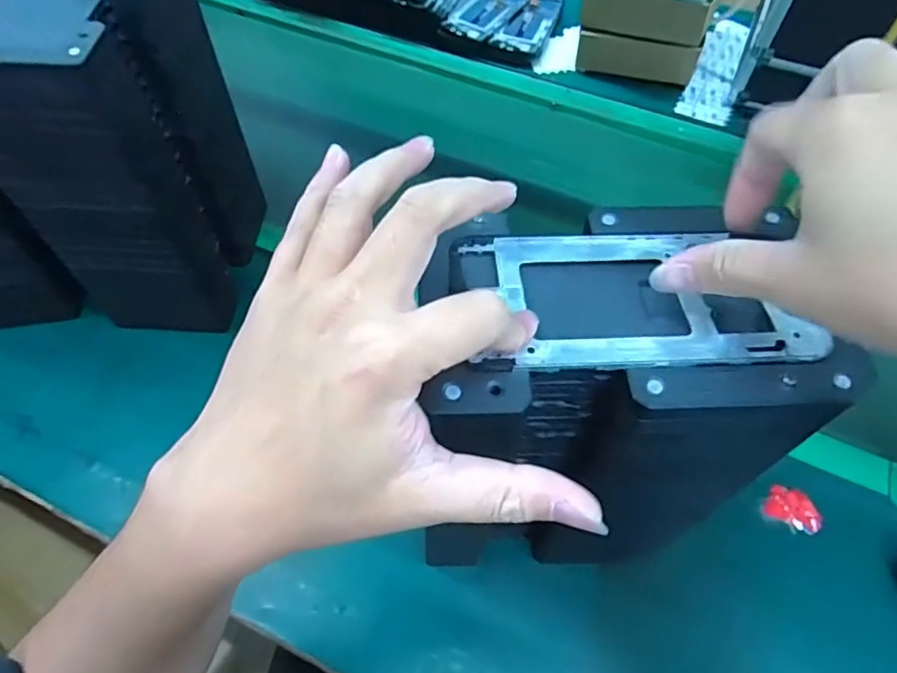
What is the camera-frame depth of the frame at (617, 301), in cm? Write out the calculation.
Opposite edges: (452, 250), (832, 346)
True size across the view ≈ 17.6 cm
Size in the image = sqrt((832 - 452)^2 + (346 - 250)^2) = 392 px
Focal length ≈ 580 px
Depth = focal length * true size / size in the image = 580 * 17.6 / 392 = 26.0 cm
